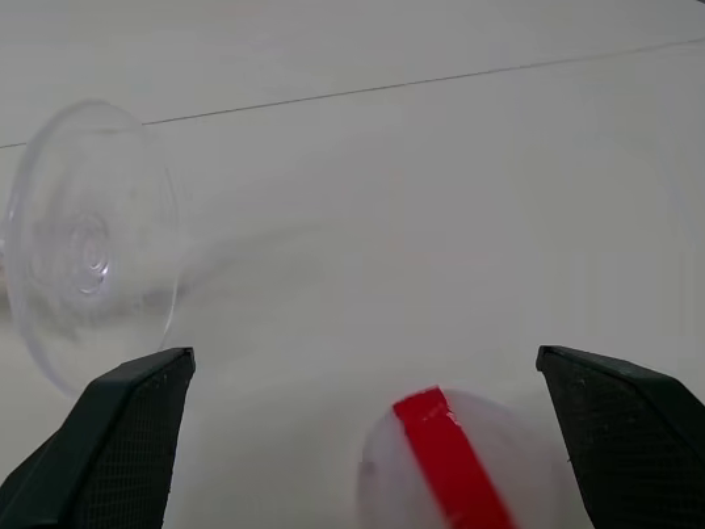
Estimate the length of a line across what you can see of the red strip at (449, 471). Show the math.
Physical size ≈ 1.1 cm
Edge pixels: (426, 483), (478, 458)
Size in pixels = √((478 − 426)² + (483 − 458)²) = 58 px
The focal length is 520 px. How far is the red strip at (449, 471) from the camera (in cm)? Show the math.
Depth = focal length × physical size / size in pixels = 520 × 1.1 / 58 = 9.9 cm
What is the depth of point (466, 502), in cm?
9.6
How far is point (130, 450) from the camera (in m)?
0.070
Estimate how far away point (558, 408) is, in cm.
9.6
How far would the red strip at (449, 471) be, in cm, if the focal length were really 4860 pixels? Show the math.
Depth = focal length × physical size / size in pixels = 4860 × 1.1 / 58 = 92.2 cm
